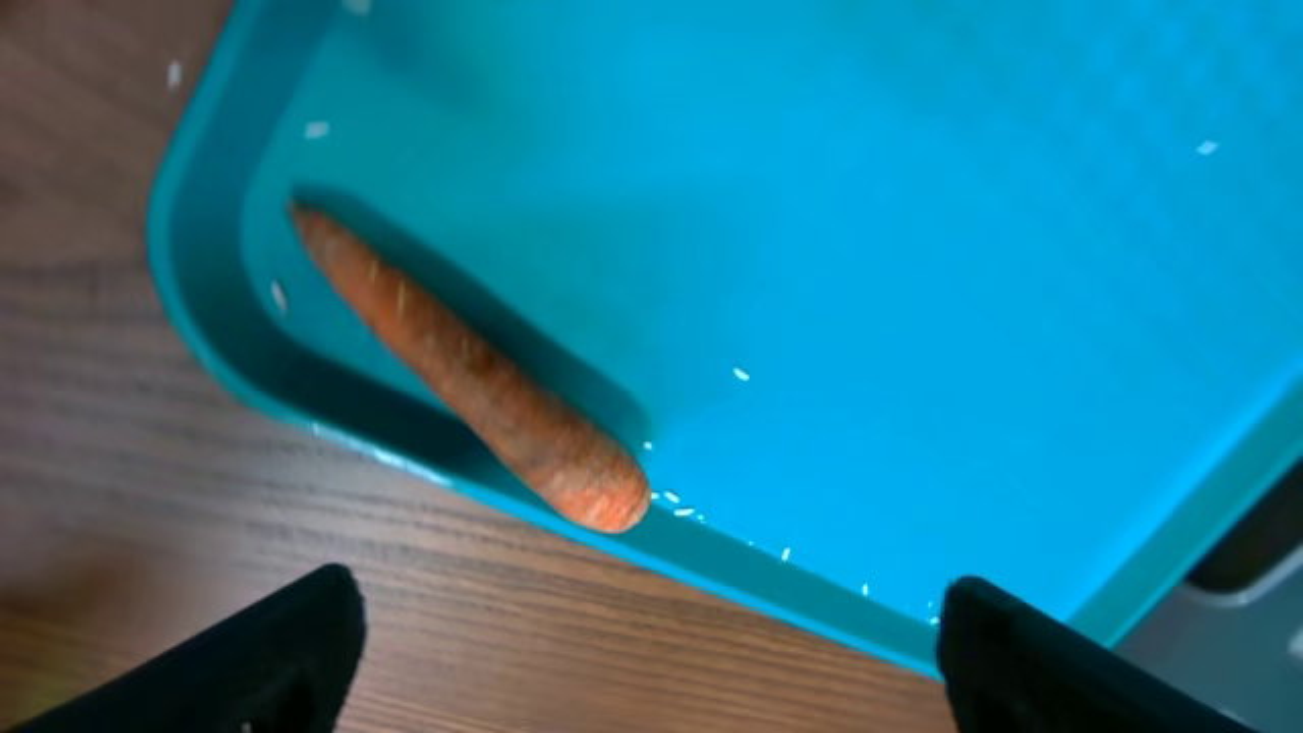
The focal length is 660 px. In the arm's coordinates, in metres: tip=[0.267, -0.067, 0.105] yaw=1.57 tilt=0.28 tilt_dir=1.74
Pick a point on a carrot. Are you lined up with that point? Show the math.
Carrot: at (459, 367)
Where the gripper would land: (547, 336)
Offset right in the picture ≈ -0.025 m
Offset up in the picture ≈ 0.001 m
Picture right, in the arm's axes = (cos(yaw), sin(yaw)) = (cos(1.57), sin(1.57)) = (0.001, 1.000)
Picture up, in the arm's axes = (-sin(yaw), cos(yaw)) = (-1.000, 0.001)
Move = offset right · picture right + offset up · picture up = -0.025 · (0.001, 1.000) + 0.001 · (-1.000, 0.001) = (-0.001, -0.025) m
Target = tip + move = (0.267, -0.067) + (-0.001, -0.025) = (0.266, -0.092) m
Length of the move = √((-0.001)² + (-0.025)²) = 0.025 m
Lined up (within 0.02 m)? 0.025 ≥ 0.02, so no
